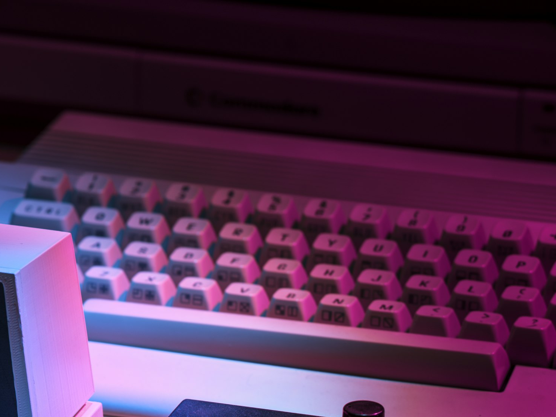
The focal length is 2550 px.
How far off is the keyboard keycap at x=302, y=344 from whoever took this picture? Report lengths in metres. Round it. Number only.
1.09

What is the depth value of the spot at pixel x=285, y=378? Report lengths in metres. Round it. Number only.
1.08

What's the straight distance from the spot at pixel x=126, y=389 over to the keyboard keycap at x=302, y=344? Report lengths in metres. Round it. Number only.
0.08

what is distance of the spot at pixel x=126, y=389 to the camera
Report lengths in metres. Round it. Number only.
1.08

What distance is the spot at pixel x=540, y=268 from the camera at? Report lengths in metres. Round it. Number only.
1.11

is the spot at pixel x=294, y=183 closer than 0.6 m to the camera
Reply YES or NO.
NO

